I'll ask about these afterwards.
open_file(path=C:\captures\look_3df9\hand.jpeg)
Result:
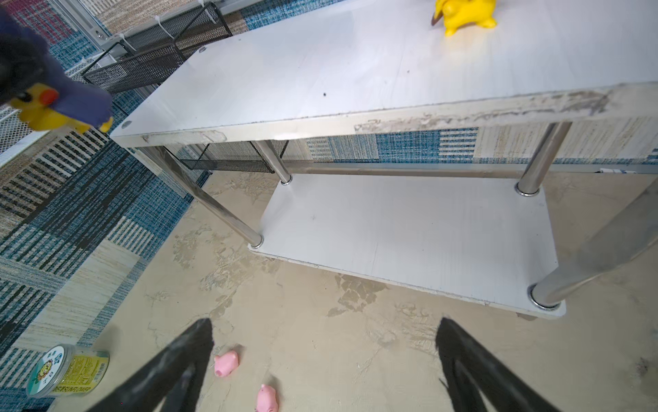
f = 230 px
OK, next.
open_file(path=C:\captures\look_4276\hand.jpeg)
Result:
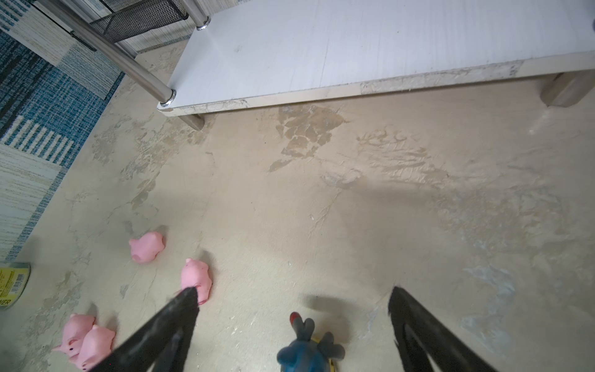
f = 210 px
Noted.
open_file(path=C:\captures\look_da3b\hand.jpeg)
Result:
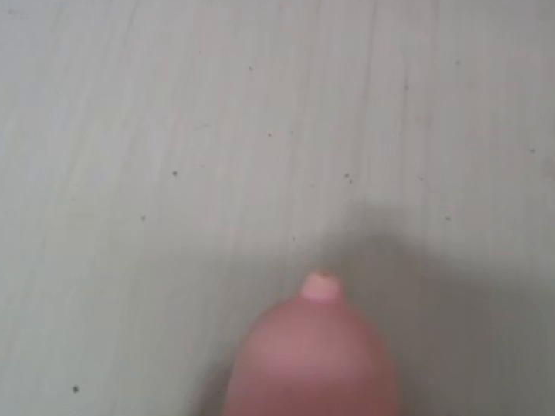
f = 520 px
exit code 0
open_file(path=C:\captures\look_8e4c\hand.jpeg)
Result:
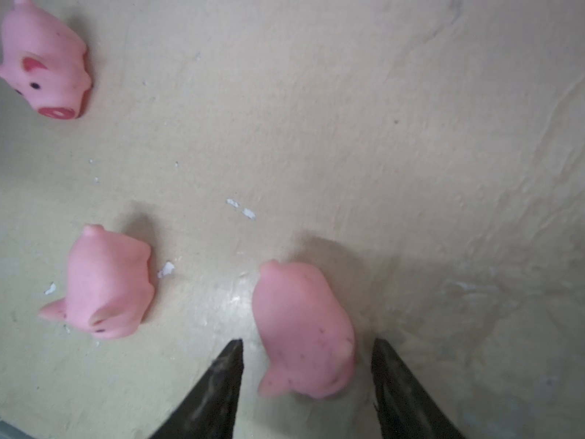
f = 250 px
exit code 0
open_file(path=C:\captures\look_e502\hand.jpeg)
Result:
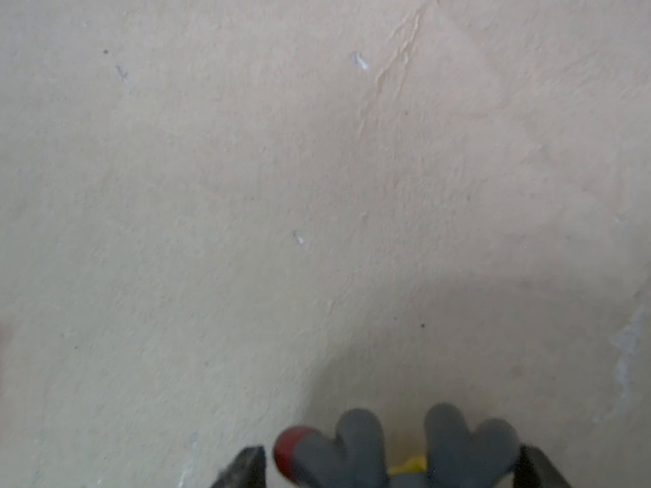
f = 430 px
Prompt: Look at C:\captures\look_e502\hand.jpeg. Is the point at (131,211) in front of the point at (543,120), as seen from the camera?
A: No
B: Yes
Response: A

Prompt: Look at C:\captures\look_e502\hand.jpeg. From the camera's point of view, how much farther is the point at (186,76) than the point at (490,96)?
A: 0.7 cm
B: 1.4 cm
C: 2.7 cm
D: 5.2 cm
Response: C

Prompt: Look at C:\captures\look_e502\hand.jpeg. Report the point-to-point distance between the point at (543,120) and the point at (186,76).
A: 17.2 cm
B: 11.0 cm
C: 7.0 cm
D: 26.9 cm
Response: B

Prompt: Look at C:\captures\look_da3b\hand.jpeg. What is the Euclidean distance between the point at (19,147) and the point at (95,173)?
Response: 2.2 cm

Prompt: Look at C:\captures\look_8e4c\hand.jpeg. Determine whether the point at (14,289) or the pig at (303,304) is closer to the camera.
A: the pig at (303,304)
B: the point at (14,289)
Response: A

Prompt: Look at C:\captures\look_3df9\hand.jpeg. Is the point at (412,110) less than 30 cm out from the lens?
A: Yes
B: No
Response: A

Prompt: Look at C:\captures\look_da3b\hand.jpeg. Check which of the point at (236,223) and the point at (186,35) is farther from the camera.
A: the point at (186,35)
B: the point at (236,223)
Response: A

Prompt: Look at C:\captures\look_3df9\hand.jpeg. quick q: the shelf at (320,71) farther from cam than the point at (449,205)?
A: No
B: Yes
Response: A

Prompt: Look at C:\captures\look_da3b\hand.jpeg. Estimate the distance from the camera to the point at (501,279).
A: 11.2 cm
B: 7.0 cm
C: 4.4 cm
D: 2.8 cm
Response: A

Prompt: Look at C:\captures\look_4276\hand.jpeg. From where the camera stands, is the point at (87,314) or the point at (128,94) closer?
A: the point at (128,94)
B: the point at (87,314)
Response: B

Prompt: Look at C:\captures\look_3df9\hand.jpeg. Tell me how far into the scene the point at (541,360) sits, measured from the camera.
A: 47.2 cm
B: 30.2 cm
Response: B

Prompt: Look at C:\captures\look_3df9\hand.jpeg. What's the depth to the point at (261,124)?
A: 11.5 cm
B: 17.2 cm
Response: B

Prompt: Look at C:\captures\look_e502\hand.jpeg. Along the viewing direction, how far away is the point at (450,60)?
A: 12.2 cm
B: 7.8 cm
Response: A

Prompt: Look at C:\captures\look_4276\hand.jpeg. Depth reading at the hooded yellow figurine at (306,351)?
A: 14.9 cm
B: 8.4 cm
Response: A

